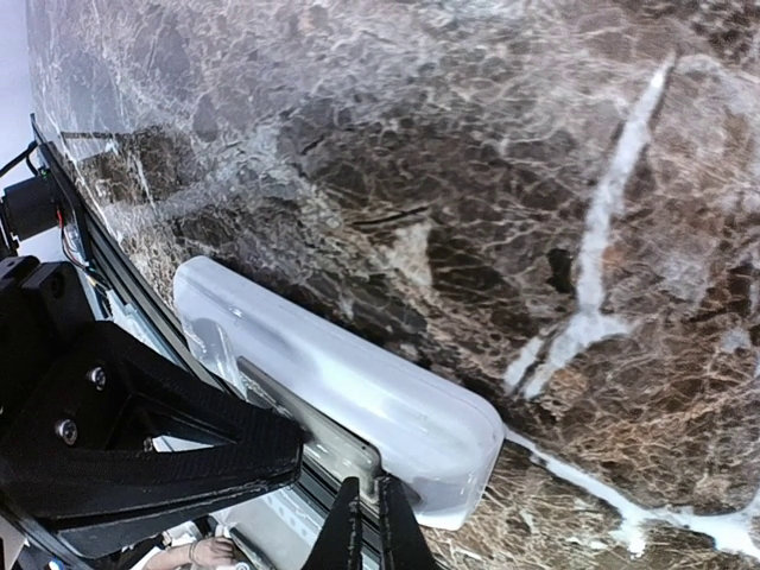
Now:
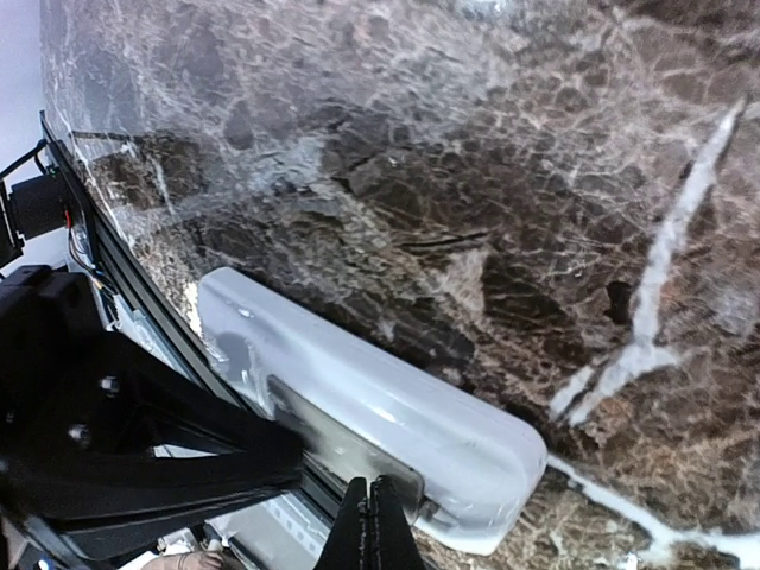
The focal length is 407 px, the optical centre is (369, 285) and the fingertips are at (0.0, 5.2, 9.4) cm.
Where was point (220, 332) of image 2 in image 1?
[195, 318]
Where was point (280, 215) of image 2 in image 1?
[246, 202]
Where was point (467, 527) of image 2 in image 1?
[432, 504]
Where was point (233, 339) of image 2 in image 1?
[207, 324]
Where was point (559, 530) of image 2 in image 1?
[529, 507]
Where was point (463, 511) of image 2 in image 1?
[427, 487]
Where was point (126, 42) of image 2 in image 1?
[104, 43]
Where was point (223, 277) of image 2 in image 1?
[198, 265]
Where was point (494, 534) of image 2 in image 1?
[460, 511]
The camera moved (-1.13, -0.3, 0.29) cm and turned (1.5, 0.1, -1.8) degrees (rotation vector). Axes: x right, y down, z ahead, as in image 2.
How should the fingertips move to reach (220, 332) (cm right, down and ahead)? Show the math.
Same point in image 1: (195, 318)
Lens distortion: too large to triangulate
Depth ≈ 13.4 cm
Right of the camera ≈ -5.1 cm
Down from the camera ≈ 1.6 cm
Offset = (right, down, depth) − fingertips = (-5.1, 1.6, 13.4) − (0.0, 5.2, 9.4) = (-5.1, -3.6, 4.0) cm
If I closed now, would that point be between the fingertips? no
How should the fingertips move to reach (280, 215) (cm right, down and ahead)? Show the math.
Same point in image 1: (246, 202)
Lens distortion: too large to triangulate
Depth ≈ 12.0 cm
Right of the camera = (x − centre x) × depth / focal length = (280 − 369) × 12.0 / 407 = -2.6 cm
Down from the camera = (y − centre y) × depth / focal length = (215 − 285) × 12.0 / 407 = -2.1 cm
Offset = (right, down, depth) − fingertips = (-2.6, -2.1, 12.0) − (0.0, 5.2, 9.4) = (-2.6, -7.3, 2.6) cm
If I closed now, would that point be between the fingertips? no
